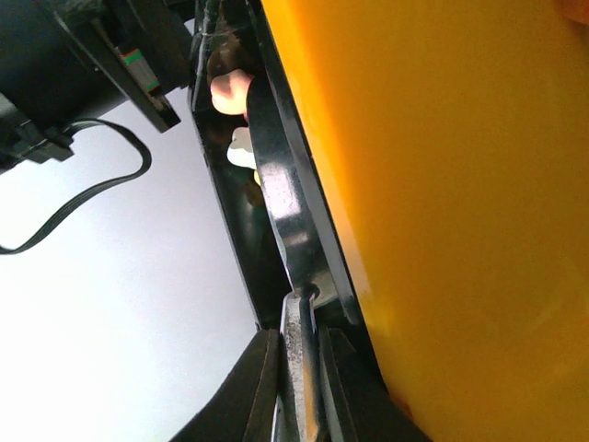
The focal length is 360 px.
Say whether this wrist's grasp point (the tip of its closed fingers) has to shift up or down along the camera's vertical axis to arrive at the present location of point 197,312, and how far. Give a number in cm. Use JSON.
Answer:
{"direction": "down", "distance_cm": 11.5}

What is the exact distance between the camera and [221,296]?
1.950ft

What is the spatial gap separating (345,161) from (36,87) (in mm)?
119

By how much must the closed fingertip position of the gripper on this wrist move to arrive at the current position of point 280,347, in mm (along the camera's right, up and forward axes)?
(-4, 4, -10)

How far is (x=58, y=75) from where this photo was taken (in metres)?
0.122

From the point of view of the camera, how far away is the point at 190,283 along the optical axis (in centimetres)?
56.5

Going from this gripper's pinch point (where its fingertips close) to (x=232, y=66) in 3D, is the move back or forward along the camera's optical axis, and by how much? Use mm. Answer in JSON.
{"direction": "forward", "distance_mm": 52}

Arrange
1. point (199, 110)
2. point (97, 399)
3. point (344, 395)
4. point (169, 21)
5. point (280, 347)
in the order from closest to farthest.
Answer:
point (344, 395) → point (280, 347) → point (169, 21) → point (199, 110) → point (97, 399)

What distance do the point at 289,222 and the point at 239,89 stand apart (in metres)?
0.079

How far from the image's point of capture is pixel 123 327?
538 mm

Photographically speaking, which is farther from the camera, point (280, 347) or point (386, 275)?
point (280, 347)

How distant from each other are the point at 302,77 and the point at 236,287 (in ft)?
1.853

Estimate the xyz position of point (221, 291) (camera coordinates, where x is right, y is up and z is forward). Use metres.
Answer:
(-0.117, -0.116, 0.592)

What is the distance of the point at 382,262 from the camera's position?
0.203 feet

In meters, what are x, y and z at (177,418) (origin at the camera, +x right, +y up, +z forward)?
(-0.201, -0.344, 0.620)

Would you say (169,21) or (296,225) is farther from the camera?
(169,21)

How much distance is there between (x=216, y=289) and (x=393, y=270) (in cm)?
55.5

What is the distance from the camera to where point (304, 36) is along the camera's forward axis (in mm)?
61

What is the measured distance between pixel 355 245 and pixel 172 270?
527 millimetres

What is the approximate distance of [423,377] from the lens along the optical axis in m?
0.063

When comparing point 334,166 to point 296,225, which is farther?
point 296,225

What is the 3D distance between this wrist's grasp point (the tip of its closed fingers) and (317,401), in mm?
22

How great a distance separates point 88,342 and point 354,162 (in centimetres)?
58.6

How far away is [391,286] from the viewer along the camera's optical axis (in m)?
0.062

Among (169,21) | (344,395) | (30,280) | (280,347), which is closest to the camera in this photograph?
(344,395)

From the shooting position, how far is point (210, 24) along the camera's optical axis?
0.117 m

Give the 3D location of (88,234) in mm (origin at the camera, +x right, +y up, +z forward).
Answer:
(-277, -18, 485)
